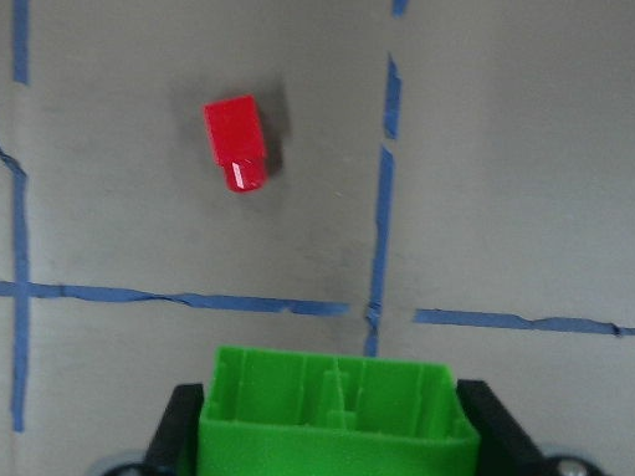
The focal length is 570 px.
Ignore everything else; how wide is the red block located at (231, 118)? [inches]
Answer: Maybe 1.2 in.
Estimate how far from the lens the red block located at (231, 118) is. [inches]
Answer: Looks like 13.5 in.
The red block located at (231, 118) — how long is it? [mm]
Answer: 57 mm, roughly.
